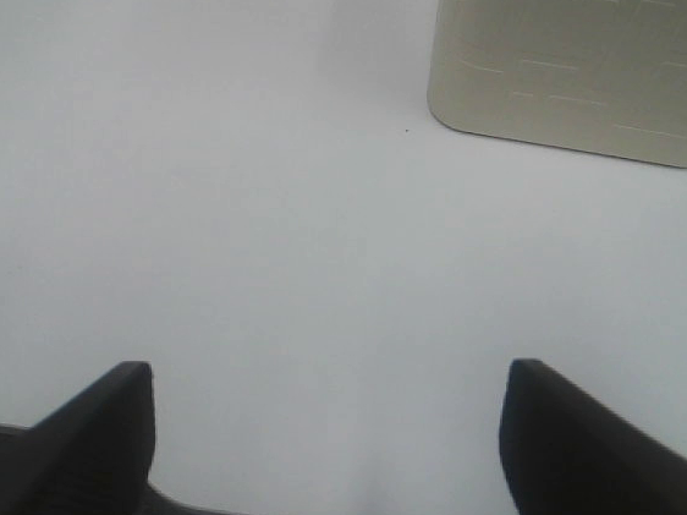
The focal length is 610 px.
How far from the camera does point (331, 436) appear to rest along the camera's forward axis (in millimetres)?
330

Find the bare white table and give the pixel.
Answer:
(242, 195)

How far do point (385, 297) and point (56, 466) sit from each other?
0.995ft

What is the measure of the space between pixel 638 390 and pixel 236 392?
8.93 inches

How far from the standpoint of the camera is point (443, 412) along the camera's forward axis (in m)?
0.341

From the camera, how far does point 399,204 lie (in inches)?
16.32

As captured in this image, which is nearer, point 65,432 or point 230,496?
point 65,432

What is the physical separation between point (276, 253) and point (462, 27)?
0.179 m

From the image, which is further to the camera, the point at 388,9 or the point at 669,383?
the point at 388,9

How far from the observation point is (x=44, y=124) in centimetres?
43.1

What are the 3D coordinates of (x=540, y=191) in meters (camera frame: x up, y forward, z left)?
(0.046, 0.429, -0.137)

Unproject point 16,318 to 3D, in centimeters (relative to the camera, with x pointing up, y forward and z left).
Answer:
(-3.5, 35.2, 18.9)

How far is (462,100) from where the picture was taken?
422 millimetres

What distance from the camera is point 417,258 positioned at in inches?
15.46

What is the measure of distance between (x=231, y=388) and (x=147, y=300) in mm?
77

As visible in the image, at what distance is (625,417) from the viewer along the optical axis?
347mm

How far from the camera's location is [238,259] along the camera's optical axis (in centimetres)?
38.3

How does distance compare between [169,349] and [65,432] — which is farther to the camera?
[169,349]
